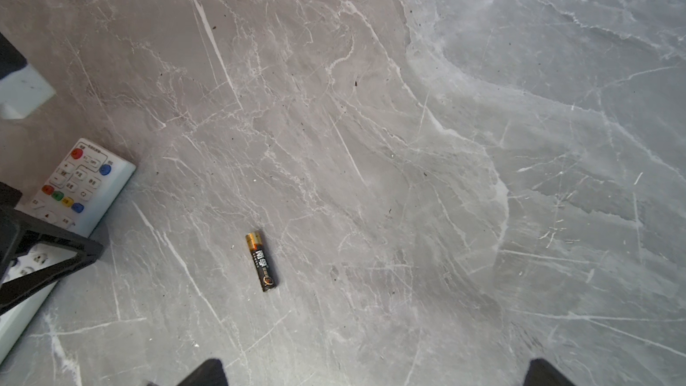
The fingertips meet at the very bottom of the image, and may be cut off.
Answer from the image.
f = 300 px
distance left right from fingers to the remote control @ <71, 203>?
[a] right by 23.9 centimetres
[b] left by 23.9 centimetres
b
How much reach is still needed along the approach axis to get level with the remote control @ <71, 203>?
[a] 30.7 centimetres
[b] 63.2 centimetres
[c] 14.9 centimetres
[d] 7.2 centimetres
c
